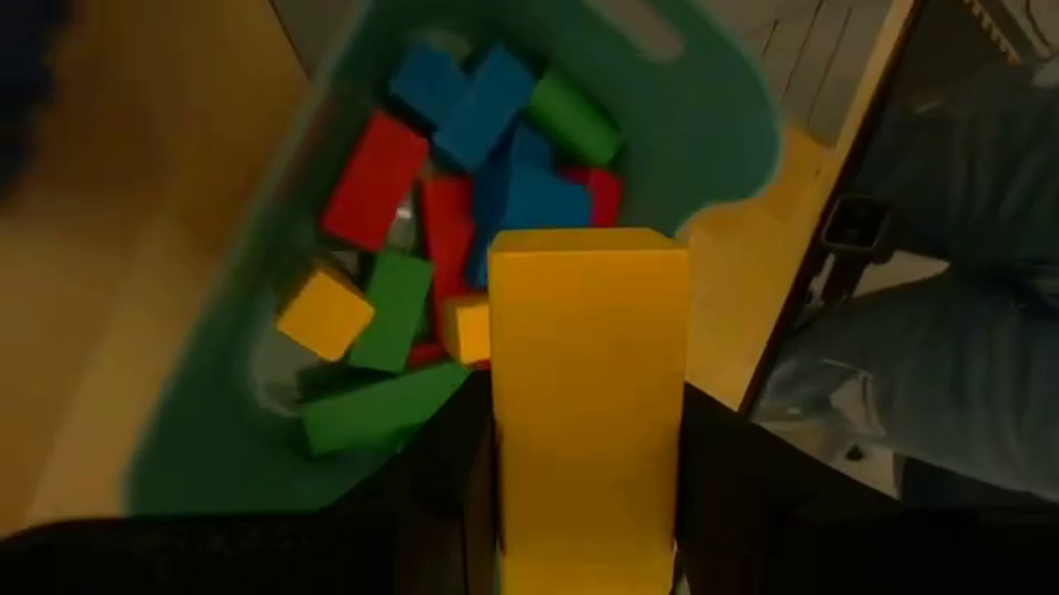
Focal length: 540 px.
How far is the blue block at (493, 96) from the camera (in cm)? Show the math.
True size ≈ 5.7 cm
Edges: (452, 158), (517, 62)
Size in the image = √((517 - 452)² + (158 - 62)²) = 116 px
Depth = focal length × true size / size in the image = 540 × 5.7 / 116 = 26.5 cm
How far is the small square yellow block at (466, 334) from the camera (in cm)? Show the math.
True size ≈ 3.3 cm
Edges: (465, 297), (467, 364)
Size in the image = √((467 - 465)² + (364 - 297)²) = 67 px
Depth = focal length × true size / size in the image = 540 × 3.3 / 67 = 26.6 cm
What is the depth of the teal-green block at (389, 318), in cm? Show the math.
True size ≈ 5.3 cm
Edges: (375, 370), (407, 257)
Size in the image = √((407 - 375)² + (370 - 257)²) = 117 px
Depth = focal length × true size / size in the image = 540 × 5.3 / 117 = 24.5 cm
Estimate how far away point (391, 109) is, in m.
0.26
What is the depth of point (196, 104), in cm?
24.4
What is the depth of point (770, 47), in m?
0.38
